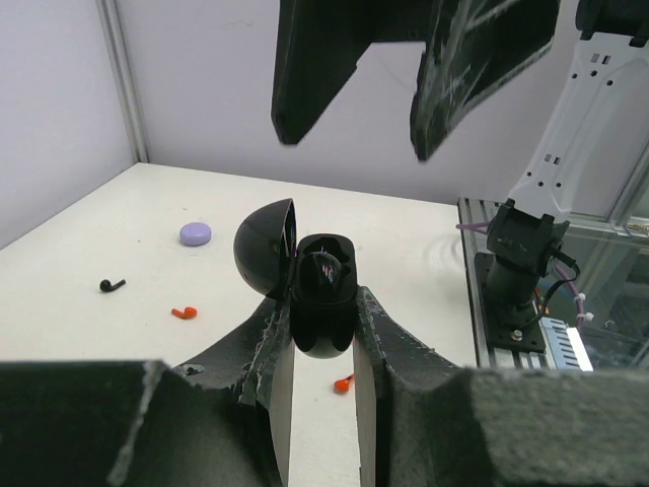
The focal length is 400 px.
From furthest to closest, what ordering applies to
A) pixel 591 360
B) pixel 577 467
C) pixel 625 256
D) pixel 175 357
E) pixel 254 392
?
pixel 625 256 → pixel 591 360 → pixel 175 357 → pixel 254 392 → pixel 577 467

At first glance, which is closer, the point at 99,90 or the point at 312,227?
the point at 312,227

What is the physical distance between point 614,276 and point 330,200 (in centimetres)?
53.8

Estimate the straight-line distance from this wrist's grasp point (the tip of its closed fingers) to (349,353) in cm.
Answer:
33.9

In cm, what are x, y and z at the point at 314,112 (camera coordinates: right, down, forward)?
(-0.4, -4.9, 14.3)

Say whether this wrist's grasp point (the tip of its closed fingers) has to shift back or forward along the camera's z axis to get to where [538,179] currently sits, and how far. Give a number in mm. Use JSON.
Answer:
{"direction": "forward", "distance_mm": 303}

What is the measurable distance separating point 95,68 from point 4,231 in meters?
0.35

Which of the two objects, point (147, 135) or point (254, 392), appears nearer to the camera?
point (254, 392)

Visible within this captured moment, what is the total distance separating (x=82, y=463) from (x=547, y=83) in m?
0.83

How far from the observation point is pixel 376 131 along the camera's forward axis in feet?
2.59

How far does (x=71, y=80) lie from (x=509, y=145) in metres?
0.82

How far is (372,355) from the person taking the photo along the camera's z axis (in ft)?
0.27

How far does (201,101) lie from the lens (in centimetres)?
83.2

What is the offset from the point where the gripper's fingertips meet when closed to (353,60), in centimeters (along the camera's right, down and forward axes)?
(1.1, -9.4, 1.1)

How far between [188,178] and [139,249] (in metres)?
0.27

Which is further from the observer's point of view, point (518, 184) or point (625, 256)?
point (625, 256)

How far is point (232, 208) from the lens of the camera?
0.74m

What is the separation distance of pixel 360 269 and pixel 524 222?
23.7cm

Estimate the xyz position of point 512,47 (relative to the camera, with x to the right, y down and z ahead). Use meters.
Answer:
(0.065, -0.069, 0.136)

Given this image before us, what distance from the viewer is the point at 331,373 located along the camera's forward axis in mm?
445

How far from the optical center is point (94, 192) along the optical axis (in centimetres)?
77.2

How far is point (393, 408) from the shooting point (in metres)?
0.05

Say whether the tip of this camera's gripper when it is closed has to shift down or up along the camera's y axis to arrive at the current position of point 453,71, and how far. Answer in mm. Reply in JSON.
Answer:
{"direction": "up", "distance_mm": 66}

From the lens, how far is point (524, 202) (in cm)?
46.8

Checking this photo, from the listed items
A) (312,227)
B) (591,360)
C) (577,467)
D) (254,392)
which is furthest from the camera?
(312,227)

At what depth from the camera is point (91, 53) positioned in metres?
0.74

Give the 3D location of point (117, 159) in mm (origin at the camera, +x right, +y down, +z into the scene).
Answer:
(-451, -190, 856)
